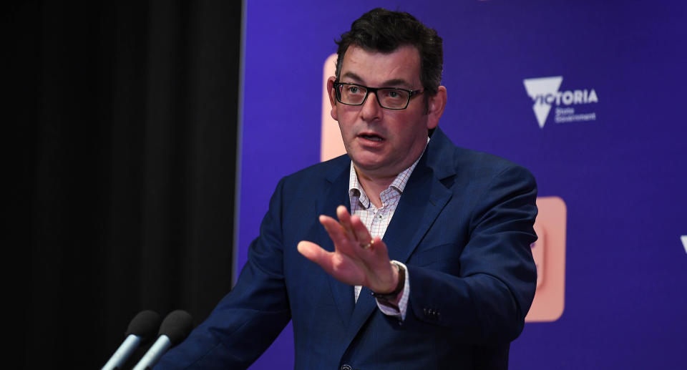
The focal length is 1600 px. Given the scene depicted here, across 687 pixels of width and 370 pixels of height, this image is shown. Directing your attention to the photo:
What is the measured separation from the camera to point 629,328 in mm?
5738

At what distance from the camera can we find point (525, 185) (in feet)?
14.1

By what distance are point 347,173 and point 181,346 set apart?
81cm

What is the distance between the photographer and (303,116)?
23.2 ft

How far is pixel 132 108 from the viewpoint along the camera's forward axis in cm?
832

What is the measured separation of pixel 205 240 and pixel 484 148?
2.00m

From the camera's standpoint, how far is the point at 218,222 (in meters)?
7.87

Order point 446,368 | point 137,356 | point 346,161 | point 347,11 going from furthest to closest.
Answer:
1. point 137,356
2. point 347,11
3. point 346,161
4. point 446,368

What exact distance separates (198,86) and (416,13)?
1622mm

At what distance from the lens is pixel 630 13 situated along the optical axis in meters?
5.92

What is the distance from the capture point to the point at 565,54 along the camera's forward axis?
6.09 meters

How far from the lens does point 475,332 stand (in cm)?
350

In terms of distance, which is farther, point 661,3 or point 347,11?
point 347,11

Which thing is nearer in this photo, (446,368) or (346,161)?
(446,368)

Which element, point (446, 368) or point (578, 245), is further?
point (578, 245)

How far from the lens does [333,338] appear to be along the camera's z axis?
427 cm

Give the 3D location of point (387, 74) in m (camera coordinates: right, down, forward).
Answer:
(0.12, -0.31, 4.46)

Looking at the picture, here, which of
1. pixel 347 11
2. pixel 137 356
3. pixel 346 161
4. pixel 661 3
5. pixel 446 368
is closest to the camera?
pixel 446 368

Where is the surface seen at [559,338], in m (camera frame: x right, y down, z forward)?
(0.81, 0.57, 5.95)

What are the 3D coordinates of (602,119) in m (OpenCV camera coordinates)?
(0.96, -0.24, 5.91)

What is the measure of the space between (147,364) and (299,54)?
3.33 m

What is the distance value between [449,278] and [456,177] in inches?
40.8

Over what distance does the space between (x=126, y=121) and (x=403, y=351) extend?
451cm
